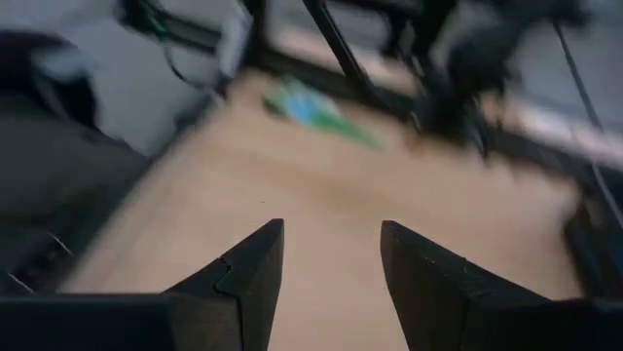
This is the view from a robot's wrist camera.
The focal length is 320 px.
### How far do I shift left or right to line up with the pale wooden board located at 256,170?
Best guess: 5.2 centimetres to the left.

### How far must the jaws travel forward to reach the level of the pale wooden board located at 256,170?
13.9 centimetres ahead.

